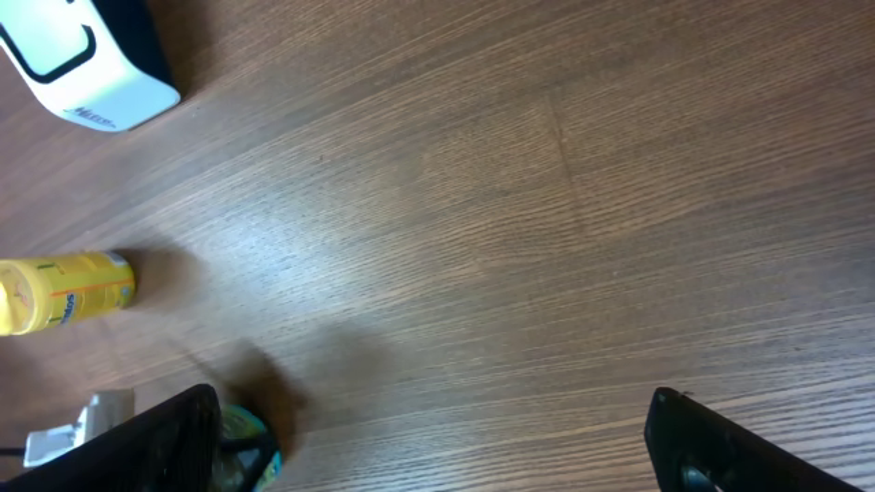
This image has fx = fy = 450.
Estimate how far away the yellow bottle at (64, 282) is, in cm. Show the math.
Real span ≈ 5.4 cm
Endpoints: (63, 256), (68, 323)
Span in the image = √((68 - 63)² + (323 - 256)²) = 67 px
Distance from the camera = focal length × real span / span in the image = 450 × 5.4 / 67 = 36.3 cm
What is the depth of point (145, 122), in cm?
38.4
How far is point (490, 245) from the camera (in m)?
0.31
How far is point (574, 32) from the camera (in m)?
0.28
